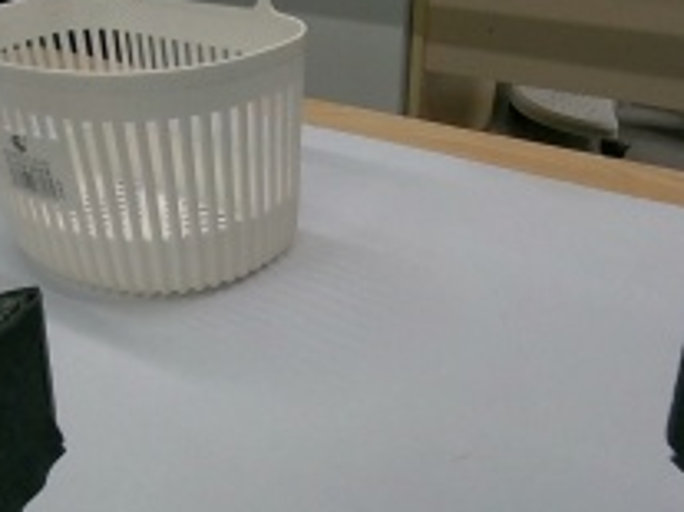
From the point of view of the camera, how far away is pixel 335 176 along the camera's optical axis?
1.346 ft

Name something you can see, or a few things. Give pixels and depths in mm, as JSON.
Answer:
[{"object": "white slotted basket", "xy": [127, 160], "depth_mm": 264}]

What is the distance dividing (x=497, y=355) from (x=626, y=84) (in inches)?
49.82

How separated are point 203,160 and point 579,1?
1257 millimetres

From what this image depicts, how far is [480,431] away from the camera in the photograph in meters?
0.241

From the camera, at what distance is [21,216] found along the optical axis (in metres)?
0.300

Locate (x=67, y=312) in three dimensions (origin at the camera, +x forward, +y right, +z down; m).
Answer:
(0.294, -0.115, 0.024)

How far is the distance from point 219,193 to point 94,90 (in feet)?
0.204

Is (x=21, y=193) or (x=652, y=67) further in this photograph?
(x=652, y=67)

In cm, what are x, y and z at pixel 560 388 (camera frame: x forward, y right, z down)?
(26.0, 7.7, 4.7)

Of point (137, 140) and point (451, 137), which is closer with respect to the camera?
point (137, 140)

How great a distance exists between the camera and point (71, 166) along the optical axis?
10.53 inches

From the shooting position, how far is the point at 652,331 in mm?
289

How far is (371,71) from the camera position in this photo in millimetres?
1562

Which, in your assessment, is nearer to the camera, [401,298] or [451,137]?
[401,298]

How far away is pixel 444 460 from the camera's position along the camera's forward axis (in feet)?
0.751

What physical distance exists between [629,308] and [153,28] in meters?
0.256

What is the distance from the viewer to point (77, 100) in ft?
0.826
